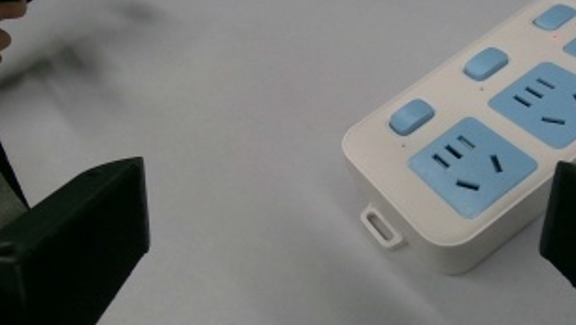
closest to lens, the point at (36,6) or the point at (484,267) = point at (484,267)
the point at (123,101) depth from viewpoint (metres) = 0.313
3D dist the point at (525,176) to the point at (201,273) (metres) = 0.147
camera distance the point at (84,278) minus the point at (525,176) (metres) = -0.070
